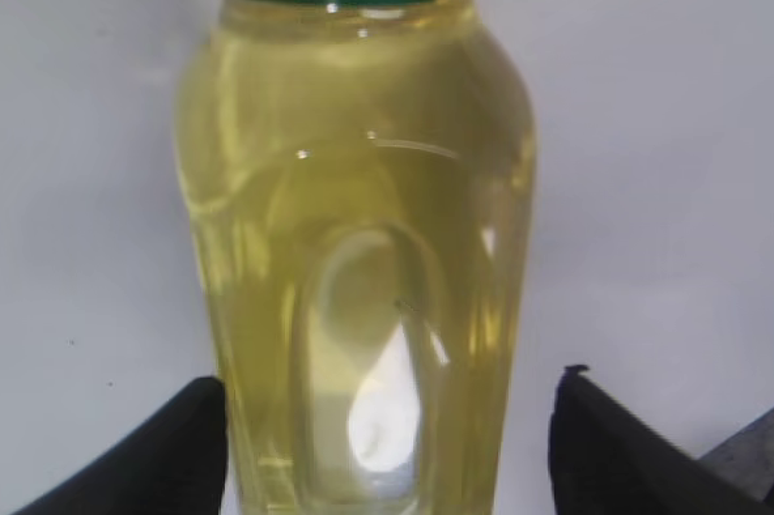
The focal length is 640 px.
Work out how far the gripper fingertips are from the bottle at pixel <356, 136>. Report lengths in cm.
Approx. 6.6 centimetres
